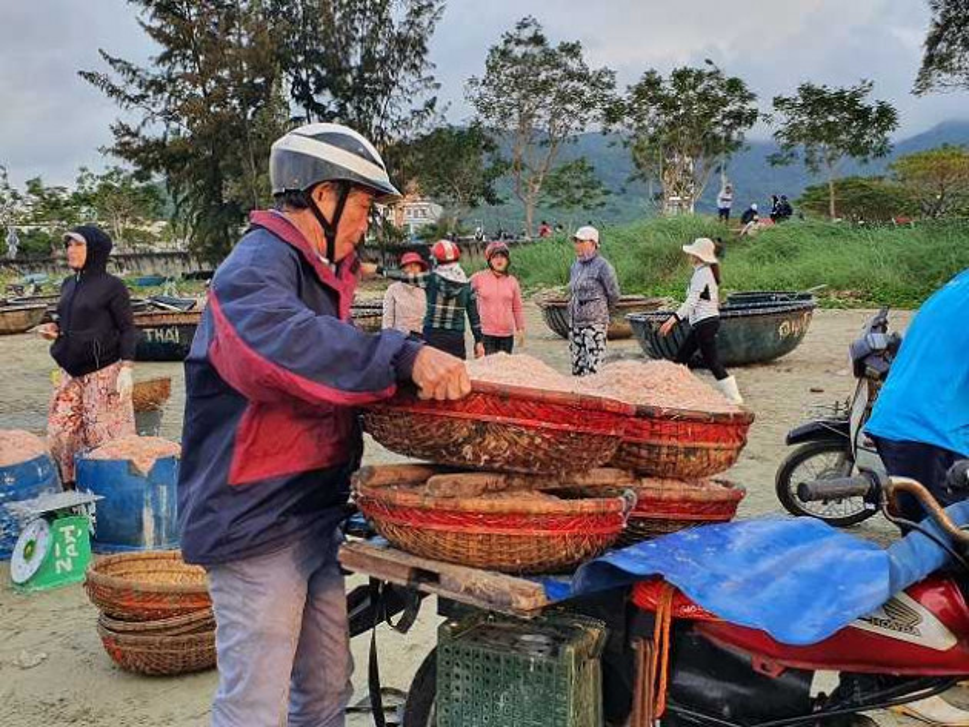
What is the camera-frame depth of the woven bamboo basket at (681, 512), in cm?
259.6
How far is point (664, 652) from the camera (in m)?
2.348
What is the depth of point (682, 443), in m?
2.605
